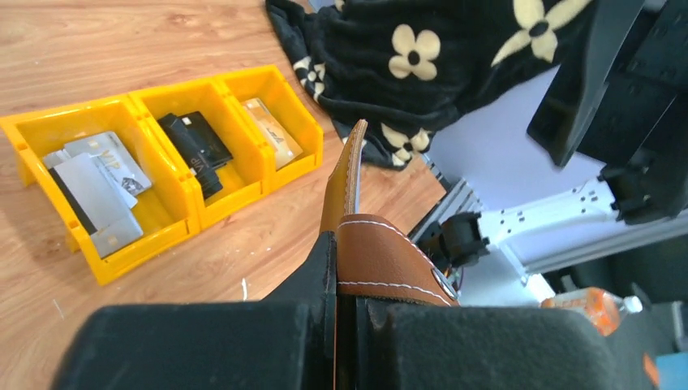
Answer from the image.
> Nearer to camera: the spot at 194,35, or the spot at 82,89?
The spot at 82,89
> More than 8 inches between the camera and the spot at 109,280? Answer yes or no.
Yes
> How far back from the lens is the spot at 93,151? Don't use digits.
Sixteen inches
> does the spot at 514,73 exceed 10 inches in distance from the camera
Answer yes or no.
Yes
> Camera distance of the spot at 598,303? Don't use digits.
Thirty inches
> Report the point-to-point distance between the spot at 514,73 and the spot at 194,35. Don't use digits.
Twenty-three inches
> What's the straight distance from the spot at 109,280 over to the spot at 82,89? Don't use digits.
Eleven inches
> how far apart the spot at 294,142 and the spot at 598,303
Don't use digits.
Twenty-nine inches
